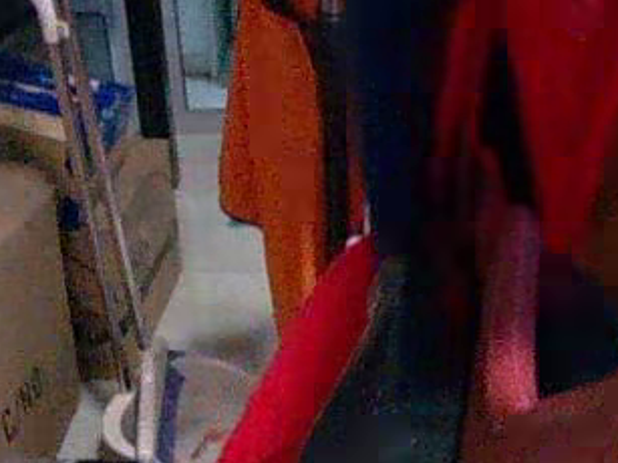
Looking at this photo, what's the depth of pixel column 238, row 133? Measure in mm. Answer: About 829 millimetres.
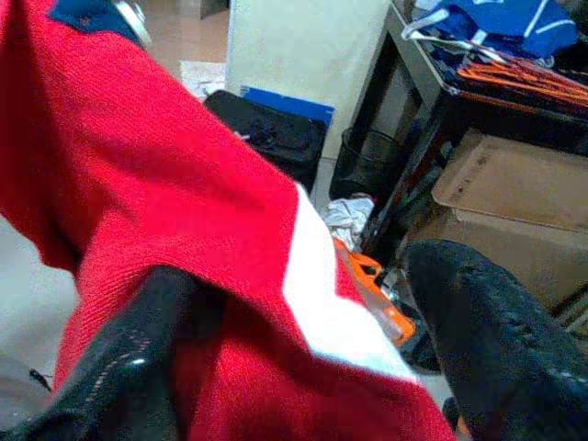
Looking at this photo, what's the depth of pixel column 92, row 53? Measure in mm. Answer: About 99 millimetres.
